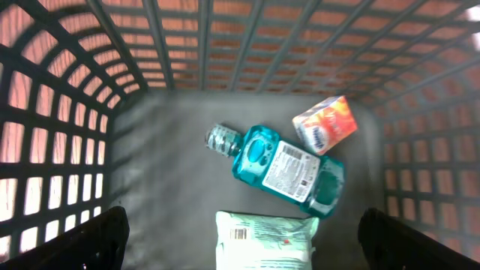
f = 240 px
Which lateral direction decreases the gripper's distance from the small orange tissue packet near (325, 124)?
Right

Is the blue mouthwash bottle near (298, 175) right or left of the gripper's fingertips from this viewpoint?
Right

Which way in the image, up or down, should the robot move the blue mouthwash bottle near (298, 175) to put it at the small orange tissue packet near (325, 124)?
Up

